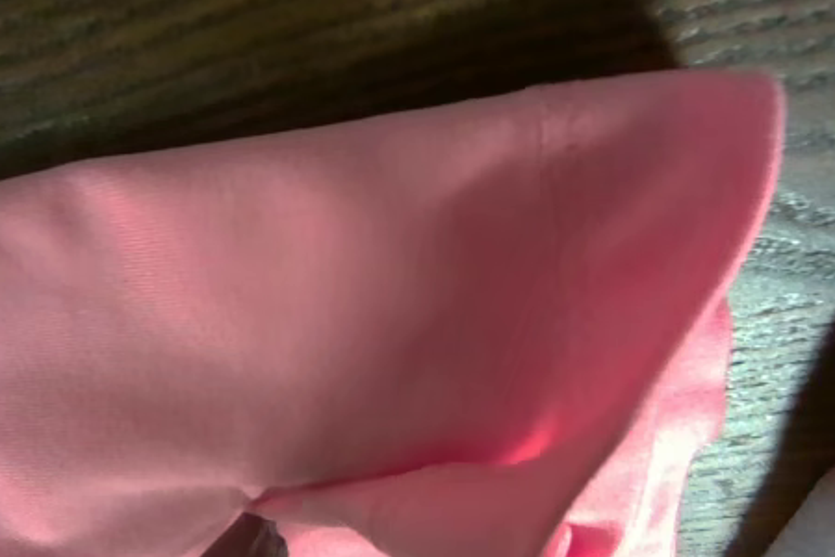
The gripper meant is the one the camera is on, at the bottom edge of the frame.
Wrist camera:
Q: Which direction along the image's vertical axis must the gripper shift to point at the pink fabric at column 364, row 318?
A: Shift up, then it points at the pink fabric at column 364, row 318.
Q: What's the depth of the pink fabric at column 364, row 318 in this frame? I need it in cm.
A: Its depth is about 7.7 centimetres.
